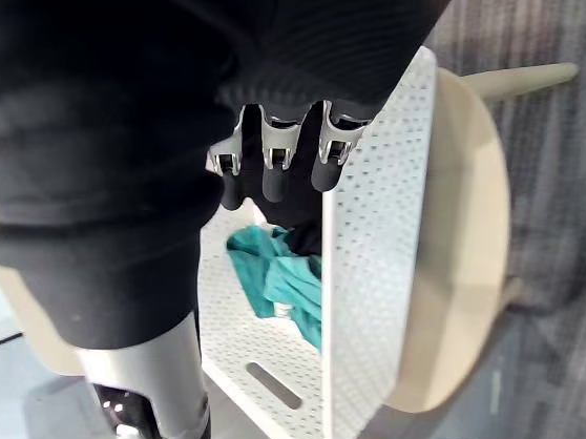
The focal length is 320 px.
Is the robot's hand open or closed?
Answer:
The hand looks open, with its fingers extended.
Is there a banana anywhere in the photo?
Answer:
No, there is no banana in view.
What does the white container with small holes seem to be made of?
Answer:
It seems to be made of plastic.
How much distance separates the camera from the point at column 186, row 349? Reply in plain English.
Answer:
From where the picture was taken, the point at column 186, row 349 is about 68 mm away.
